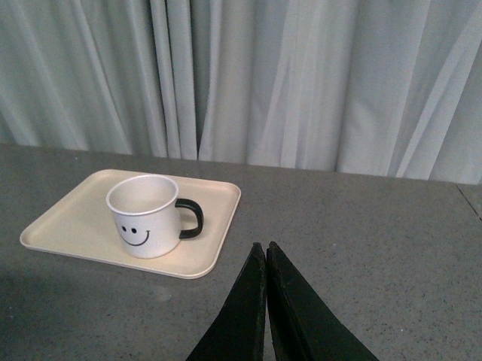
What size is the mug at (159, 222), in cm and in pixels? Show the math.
Real size: about 11.5 cm
Endpoints: (142, 175), (170, 250)
Size in pixels = sqrt((170 - 142)^2 + (250 - 175)^2) = 80 px
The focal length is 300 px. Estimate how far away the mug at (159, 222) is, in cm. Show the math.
Depth = focal length * real size / size in pixels = 300 * 11.5 / 80 = 43.1 cm
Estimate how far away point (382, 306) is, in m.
0.35
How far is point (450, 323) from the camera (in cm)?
33.0
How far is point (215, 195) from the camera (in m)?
0.55
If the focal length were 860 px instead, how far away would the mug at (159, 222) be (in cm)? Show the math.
Depth = focal length * real size / size in pixels = 860 * 11.5 / 80 = 123.6 cm
